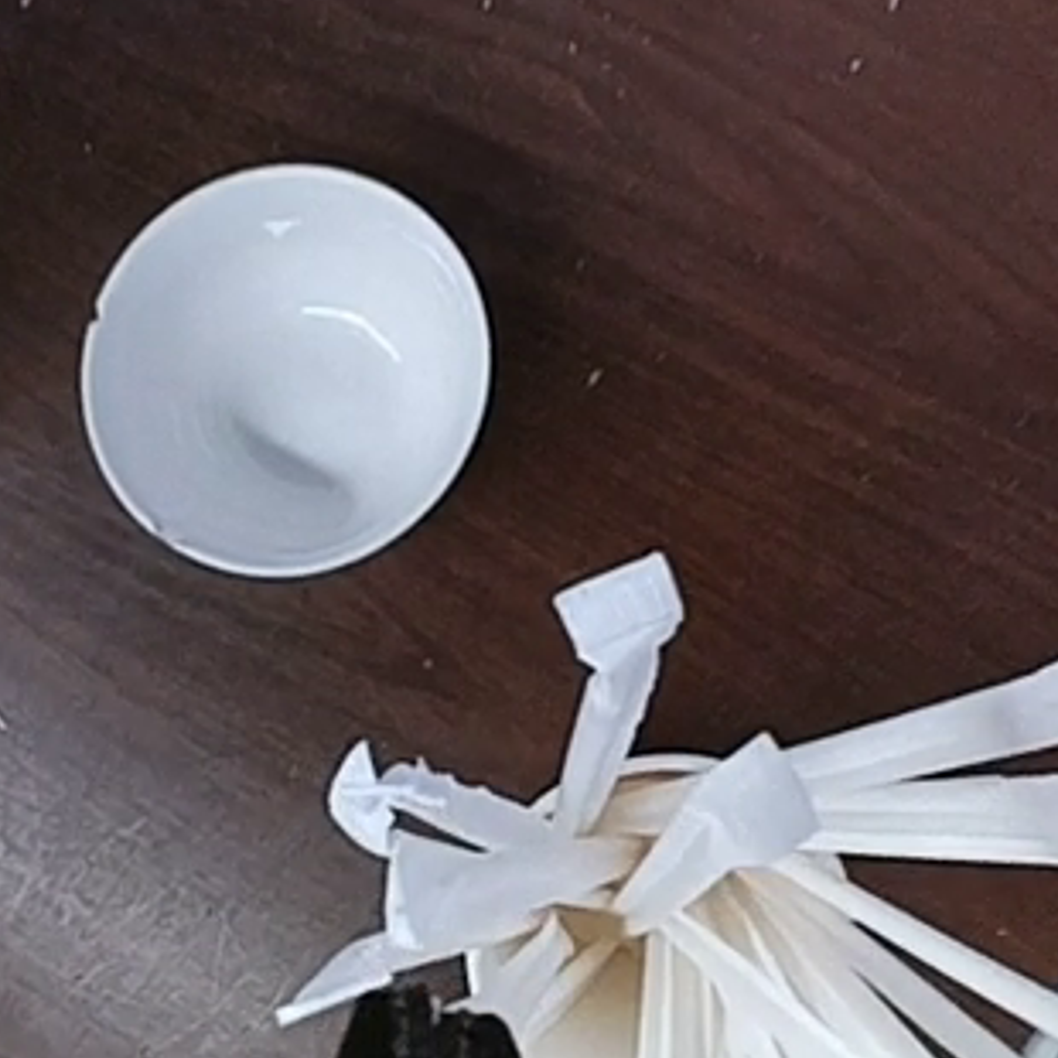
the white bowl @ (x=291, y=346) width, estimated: 11.6 centimetres.
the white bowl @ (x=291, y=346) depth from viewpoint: 36.8 centimetres.
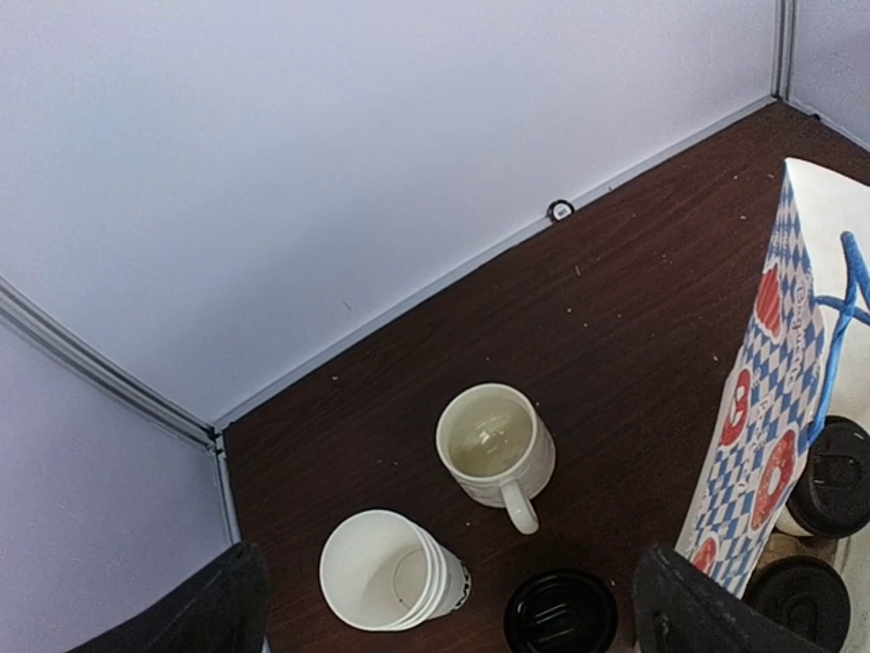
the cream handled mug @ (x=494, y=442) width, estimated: 11.8 centimetres.
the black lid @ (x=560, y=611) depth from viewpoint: 31.8 centimetres.
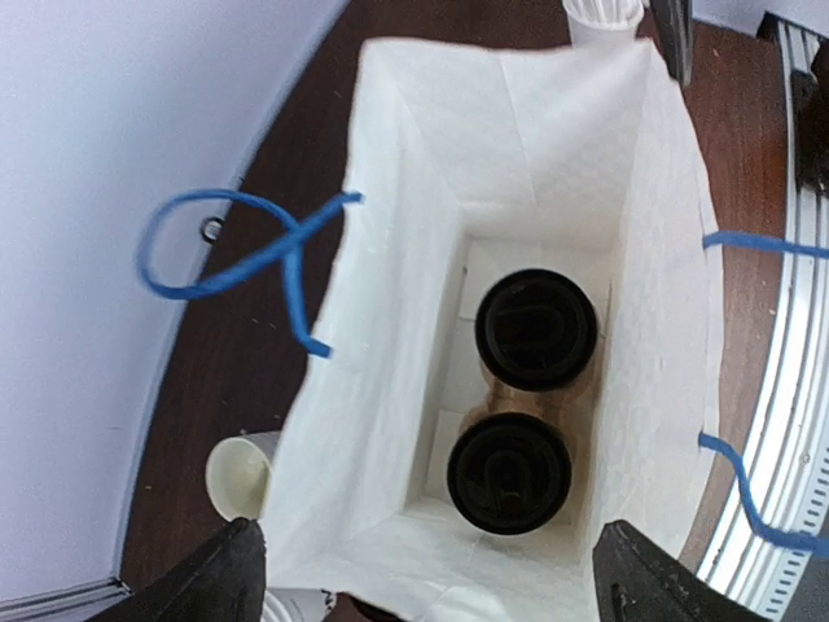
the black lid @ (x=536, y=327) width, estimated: 8.6 centimetres.
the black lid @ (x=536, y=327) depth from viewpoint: 29.6 centimetres.
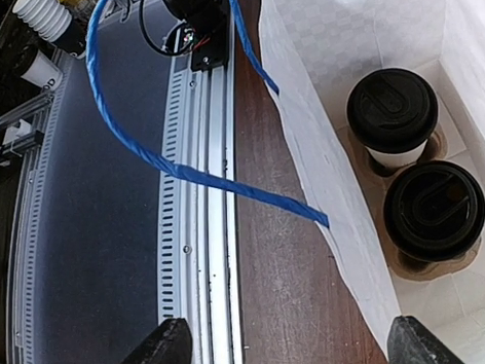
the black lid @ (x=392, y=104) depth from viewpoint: 31.2 centimetres.
